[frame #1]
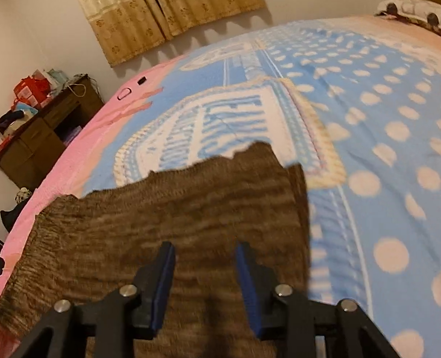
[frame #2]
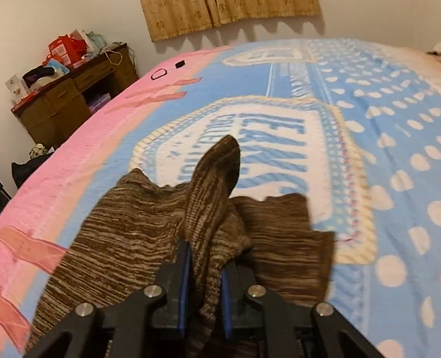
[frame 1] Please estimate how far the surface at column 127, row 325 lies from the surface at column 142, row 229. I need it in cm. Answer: 16.6
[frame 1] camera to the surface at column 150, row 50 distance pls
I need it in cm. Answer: 180.7
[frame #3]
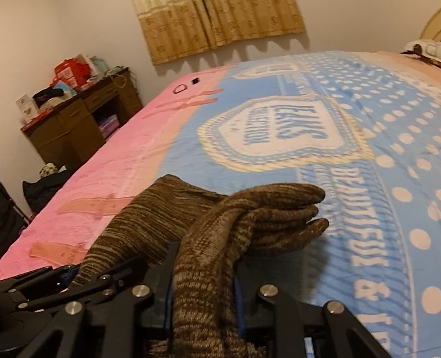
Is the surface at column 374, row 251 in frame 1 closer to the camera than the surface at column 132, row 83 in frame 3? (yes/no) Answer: yes
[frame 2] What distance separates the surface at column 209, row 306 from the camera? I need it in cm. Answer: 9.1
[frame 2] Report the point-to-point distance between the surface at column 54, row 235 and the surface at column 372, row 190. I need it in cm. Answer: 41.4
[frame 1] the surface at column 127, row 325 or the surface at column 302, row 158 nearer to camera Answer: surface at column 127, row 325
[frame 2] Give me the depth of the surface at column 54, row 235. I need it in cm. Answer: 25.5
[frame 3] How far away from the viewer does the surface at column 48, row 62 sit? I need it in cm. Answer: 158.5
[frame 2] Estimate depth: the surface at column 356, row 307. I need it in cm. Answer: 12.6
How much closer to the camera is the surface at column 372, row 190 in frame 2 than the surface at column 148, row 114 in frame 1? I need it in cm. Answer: 30.0
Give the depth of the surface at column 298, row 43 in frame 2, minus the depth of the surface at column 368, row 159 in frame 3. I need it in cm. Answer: 54.2
